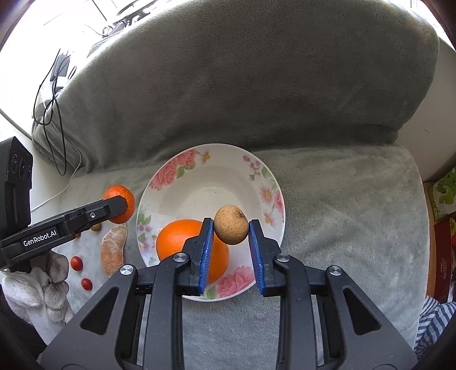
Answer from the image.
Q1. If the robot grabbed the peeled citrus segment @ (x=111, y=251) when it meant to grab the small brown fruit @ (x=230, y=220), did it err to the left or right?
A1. left

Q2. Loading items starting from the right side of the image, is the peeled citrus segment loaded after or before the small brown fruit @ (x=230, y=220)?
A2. after

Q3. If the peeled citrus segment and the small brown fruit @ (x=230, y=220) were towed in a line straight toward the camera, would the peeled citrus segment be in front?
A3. no

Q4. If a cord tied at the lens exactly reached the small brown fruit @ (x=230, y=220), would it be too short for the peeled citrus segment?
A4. yes

